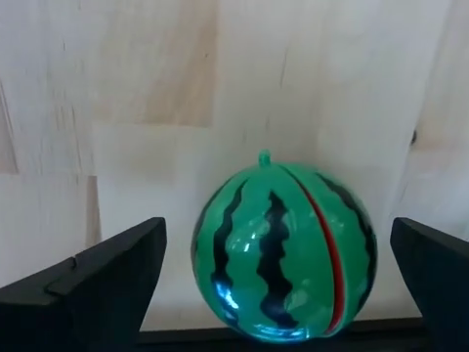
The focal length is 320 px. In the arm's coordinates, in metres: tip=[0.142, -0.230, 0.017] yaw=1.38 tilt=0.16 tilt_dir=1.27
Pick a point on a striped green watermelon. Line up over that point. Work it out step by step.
Striped green watermelon: pixel (282, 255)
Where the gripper would land: (286, 233)
Gap right in the picture ≈ -0.006 m
Gap up in the picture ≈ 0.003 m
Picture right, in the arm's axes = (cos(yaw), sin(yaw)) = (cos(1.38), sin(1.38)) = (0.190, 0.982)
Picture up, in the arm's axes = (-sin(yaw), cos(yaw)) = (-0.982, 0.190)
Move = gap right × picture right + gap up × picture up = -0.006 × (0.190, 0.982) + 0.003 × (-0.982, 0.190) = (-0.004, -0.005) m
New position = tip + move = (0.142, -0.230) + (-0.004, -0.005) = (0.138, -0.235) m
Length of the move = √((-0.004)² + (-0.005)²) = 0.006 m
Already lined up (within 0.02 m)? 0.006 < 0.02, so yes
